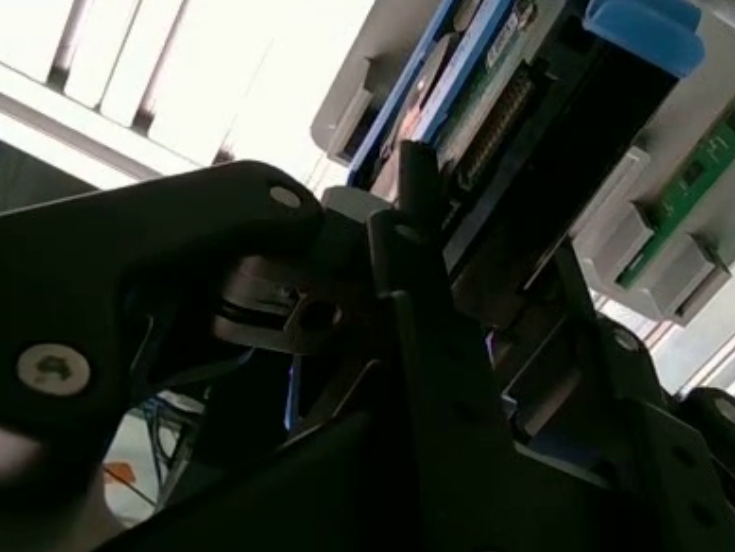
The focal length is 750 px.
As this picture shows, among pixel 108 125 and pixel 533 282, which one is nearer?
pixel 533 282

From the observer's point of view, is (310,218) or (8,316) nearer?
(8,316)

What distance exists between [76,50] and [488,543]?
0.33 meters

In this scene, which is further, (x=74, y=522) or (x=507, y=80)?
(x=507, y=80)

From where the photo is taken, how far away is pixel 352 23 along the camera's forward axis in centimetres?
31.8

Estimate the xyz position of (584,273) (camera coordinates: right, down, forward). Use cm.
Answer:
(10.7, -0.1, 36.3)

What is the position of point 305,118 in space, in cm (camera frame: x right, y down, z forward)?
(-2.8, -7.2, 34.3)

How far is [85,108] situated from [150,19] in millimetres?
53

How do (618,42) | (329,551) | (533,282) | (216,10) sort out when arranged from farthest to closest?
(216,10)
(533,282)
(618,42)
(329,551)

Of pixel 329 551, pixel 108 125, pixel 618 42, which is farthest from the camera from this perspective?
pixel 108 125

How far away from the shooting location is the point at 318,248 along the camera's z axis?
0.370ft

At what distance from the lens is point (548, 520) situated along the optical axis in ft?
0.27

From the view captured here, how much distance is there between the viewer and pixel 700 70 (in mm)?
309

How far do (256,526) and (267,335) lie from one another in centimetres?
4.4

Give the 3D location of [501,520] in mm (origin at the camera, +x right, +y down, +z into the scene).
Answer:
(13, 24, 73)

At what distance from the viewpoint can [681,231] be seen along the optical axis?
348 mm

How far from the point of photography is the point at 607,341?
0.12 meters

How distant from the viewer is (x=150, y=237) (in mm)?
93

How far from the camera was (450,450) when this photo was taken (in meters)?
0.08

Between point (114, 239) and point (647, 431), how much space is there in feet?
0.23

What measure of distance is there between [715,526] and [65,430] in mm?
70

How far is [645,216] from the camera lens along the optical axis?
33.4 cm
